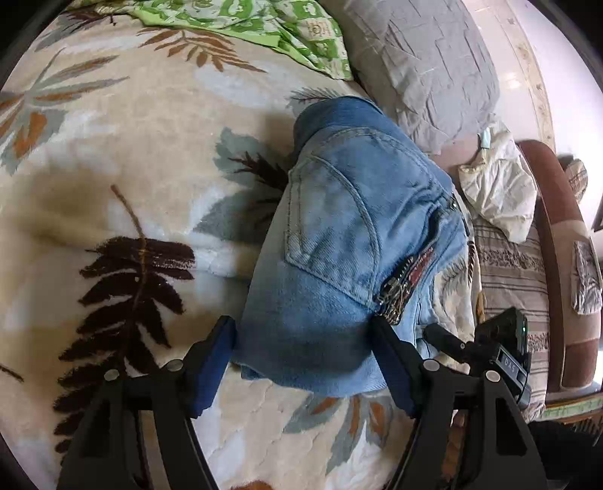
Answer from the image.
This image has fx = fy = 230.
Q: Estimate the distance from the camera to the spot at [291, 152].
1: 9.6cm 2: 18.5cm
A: 2: 18.5cm
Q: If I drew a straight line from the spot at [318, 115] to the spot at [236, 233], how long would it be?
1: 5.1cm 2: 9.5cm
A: 2: 9.5cm
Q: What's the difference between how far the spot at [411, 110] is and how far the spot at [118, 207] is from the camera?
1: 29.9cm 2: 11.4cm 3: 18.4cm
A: 3: 18.4cm
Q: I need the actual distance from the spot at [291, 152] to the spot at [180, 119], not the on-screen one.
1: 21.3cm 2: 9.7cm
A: 2: 9.7cm
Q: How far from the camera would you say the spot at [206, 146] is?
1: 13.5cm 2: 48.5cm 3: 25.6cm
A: 1: 13.5cm
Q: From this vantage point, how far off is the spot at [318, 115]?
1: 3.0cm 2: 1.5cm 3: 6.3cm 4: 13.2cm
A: 4: 13.2cm
